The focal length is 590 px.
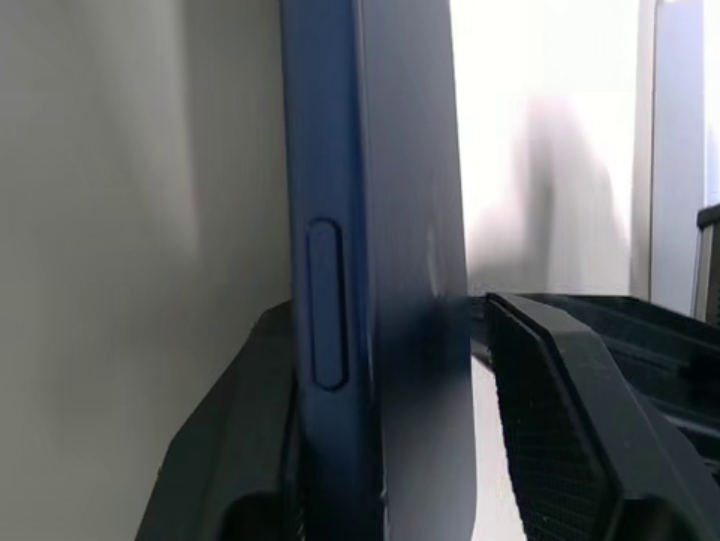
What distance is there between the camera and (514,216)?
17.0cm

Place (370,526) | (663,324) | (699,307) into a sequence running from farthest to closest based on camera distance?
(699,307), (663,324), (370,526)

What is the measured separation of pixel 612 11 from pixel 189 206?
213 mm

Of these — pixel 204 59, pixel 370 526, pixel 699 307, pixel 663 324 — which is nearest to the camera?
pixel 370 526

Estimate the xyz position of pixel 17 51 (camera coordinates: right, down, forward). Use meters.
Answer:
(-0.045, -0.029, 0.075)

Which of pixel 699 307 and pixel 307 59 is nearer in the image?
pixel 307 59

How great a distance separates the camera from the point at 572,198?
0.658 ft

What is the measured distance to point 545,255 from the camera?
0.18m

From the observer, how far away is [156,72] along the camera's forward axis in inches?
3.45

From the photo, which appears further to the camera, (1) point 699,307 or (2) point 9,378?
(1) point 699,307

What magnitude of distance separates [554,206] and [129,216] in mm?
145

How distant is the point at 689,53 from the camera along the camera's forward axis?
0.865 ft

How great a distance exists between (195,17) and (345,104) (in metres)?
0.04

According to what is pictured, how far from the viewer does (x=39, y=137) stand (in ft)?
0.25

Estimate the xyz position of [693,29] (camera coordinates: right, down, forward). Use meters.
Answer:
(0.153, -0.111, 0.265)

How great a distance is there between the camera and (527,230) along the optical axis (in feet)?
0.58

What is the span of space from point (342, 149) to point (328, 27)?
0.01m

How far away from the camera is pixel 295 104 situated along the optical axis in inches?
2.68

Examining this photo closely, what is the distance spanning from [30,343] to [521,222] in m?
0.14

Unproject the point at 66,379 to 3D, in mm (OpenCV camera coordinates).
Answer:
(-39, 15, 77)

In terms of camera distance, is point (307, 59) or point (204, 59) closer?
point (307, 59)

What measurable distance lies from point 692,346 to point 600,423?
3.70 inches

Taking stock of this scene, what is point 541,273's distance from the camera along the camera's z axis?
183 mm
